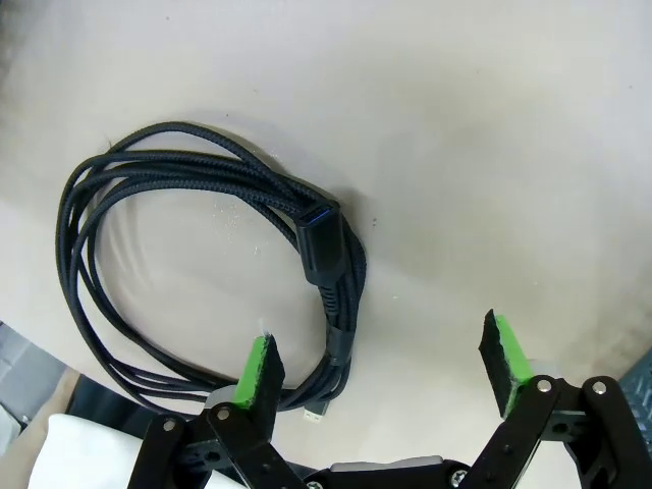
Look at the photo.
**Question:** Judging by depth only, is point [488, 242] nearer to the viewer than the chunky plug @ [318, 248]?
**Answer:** no

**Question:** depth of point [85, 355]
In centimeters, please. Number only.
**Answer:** 23.4

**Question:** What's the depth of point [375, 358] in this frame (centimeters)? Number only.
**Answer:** 20.3

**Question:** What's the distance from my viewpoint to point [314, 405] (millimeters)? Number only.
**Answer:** 221

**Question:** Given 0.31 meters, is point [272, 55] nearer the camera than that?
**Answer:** yes

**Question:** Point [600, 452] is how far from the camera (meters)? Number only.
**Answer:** 0.068

